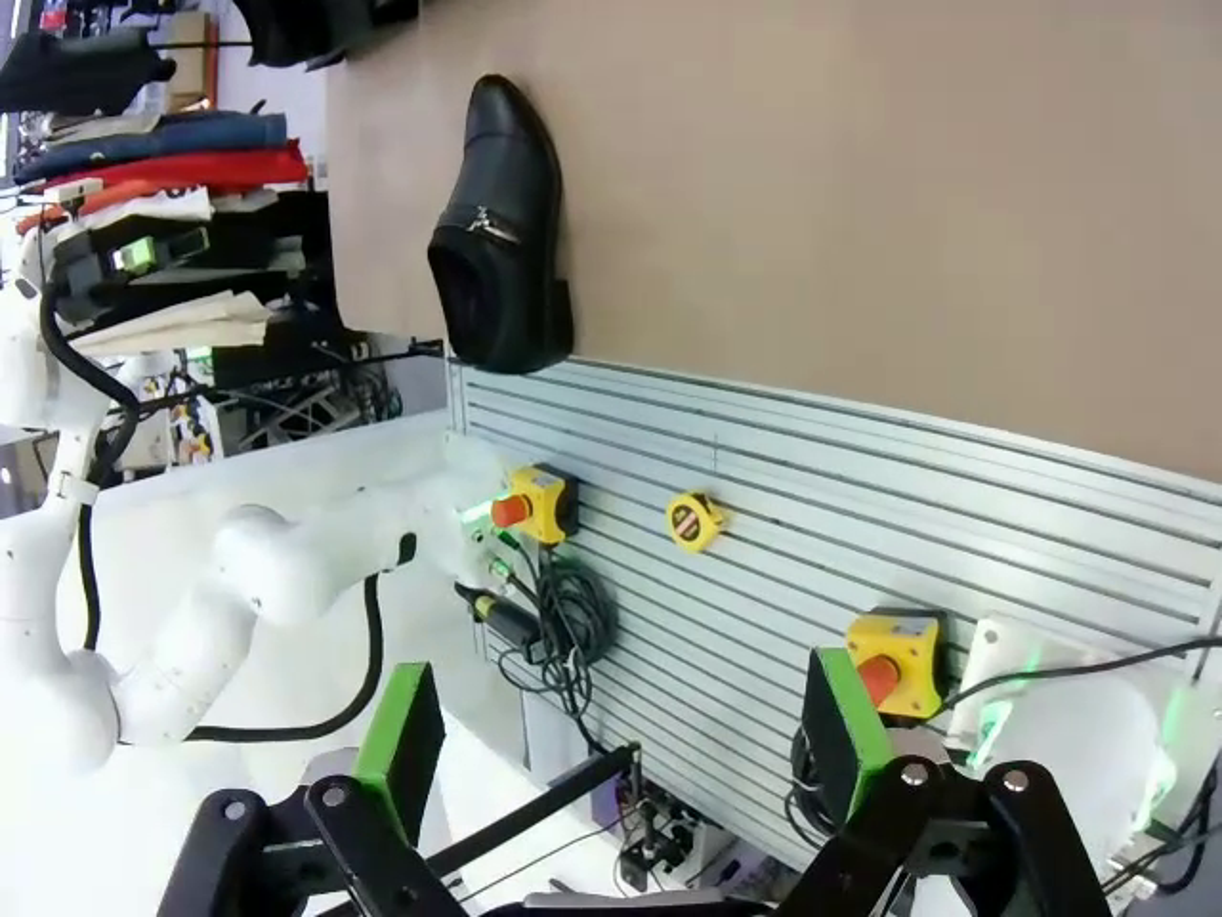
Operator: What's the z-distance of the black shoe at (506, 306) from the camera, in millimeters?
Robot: 541
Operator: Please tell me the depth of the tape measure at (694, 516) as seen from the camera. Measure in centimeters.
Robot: 70.6
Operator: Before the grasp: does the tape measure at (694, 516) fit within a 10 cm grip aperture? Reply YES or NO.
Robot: YES
